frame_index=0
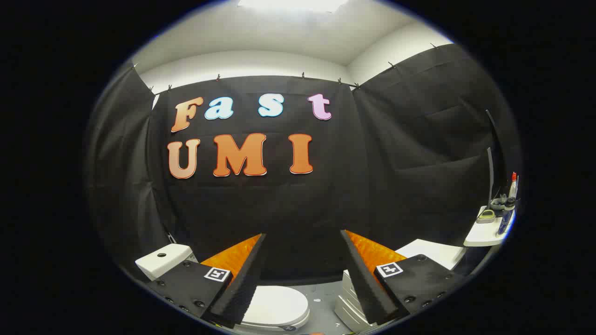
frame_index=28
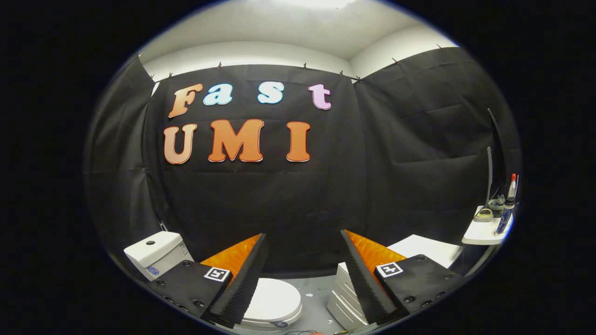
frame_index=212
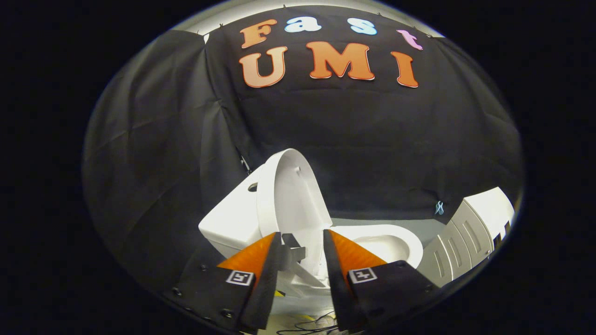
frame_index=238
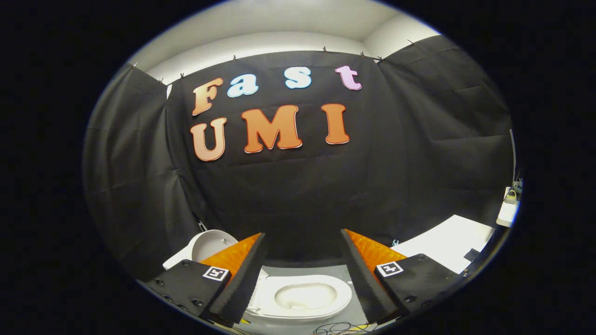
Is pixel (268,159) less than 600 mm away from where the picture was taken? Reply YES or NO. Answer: NO
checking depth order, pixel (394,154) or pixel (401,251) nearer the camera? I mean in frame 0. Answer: pixel (401,251)
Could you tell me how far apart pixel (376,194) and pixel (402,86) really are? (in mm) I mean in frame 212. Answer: Around 903 mm.
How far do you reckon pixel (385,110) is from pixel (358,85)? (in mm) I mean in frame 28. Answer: My estimate is 555 mm.
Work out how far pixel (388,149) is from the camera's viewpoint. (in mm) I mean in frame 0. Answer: The depth is 1080 mm.
